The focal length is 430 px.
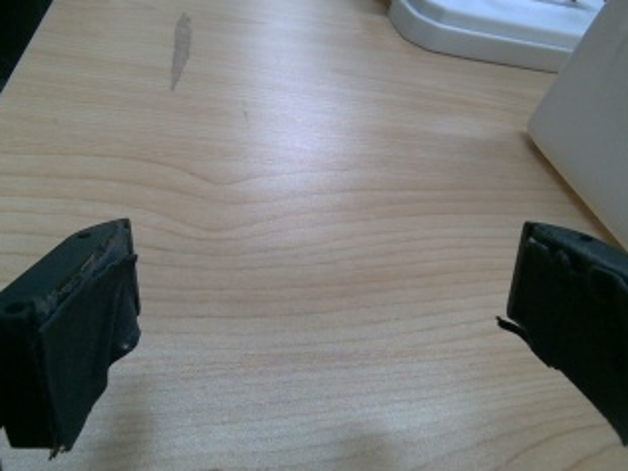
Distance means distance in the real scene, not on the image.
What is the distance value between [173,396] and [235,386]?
1.8cm

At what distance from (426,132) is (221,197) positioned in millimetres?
136

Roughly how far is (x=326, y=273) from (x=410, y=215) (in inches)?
2.28

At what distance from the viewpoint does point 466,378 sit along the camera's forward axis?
149mm

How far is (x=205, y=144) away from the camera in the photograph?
198mm

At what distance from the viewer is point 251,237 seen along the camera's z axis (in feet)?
0.546

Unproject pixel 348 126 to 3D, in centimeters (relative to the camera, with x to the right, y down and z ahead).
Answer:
(1.9, -6.0, 23.8)

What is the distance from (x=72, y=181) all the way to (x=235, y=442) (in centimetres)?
11.5

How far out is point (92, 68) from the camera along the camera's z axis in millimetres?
214

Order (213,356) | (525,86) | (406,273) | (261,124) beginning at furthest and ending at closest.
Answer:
(525,86), (261,124), (406,273), (213,356)

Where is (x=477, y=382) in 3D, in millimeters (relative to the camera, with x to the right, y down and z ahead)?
(55, 50, 149)

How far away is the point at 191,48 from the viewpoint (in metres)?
0.254

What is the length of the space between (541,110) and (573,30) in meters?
0.132

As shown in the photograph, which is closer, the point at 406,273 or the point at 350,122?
the point at 406,273

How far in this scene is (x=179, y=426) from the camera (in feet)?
0.372

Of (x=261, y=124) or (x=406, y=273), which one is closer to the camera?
(x=406, y=273)

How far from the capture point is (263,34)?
0.290 meters

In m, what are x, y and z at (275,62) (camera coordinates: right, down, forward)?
(-0.025, -0.108, 0.268)

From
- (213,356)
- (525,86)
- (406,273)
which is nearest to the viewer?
(213,356)

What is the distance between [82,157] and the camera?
0.561 ft

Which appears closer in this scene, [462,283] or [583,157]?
[462,283]

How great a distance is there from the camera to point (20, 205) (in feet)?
0.482

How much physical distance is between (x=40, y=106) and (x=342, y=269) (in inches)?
6.05
